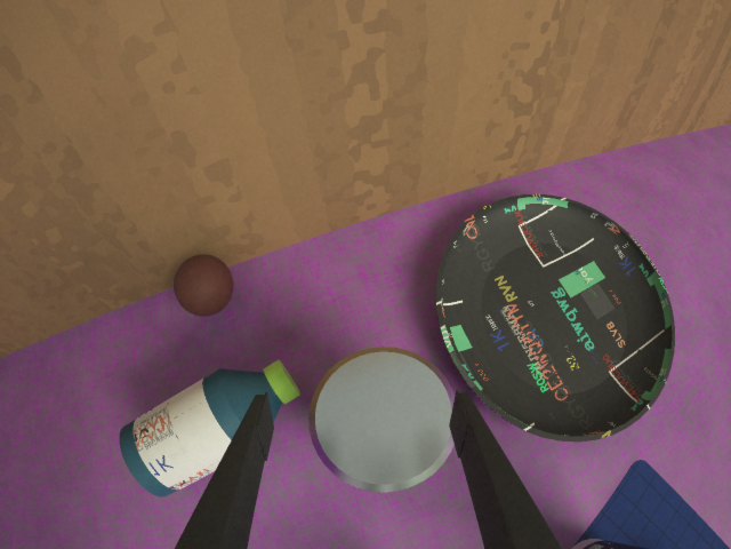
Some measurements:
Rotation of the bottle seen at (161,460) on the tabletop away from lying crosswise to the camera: 34°
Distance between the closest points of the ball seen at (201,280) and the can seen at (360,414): 13.3 cm
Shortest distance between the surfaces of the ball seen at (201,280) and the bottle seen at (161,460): 5.8 cm
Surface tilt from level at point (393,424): 0°
